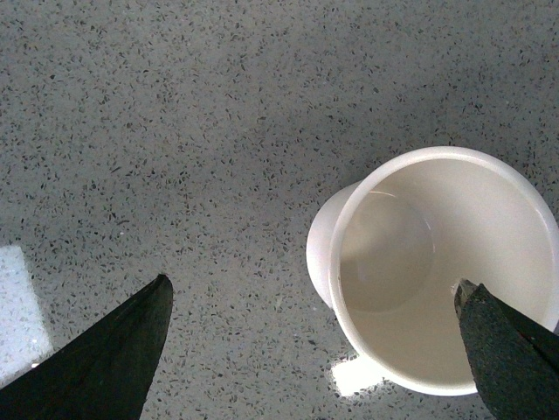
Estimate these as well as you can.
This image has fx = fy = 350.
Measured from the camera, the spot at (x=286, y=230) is 21.0 centimetres away.
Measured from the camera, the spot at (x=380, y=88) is 22.1 centimetres away.
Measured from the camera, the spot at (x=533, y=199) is 13.1 centimetres away.
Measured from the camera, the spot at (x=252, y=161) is 21.1 centimetres away.
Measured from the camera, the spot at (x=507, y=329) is 7.9 centimetres away.
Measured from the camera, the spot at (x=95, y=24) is 21.1 centimetres away.
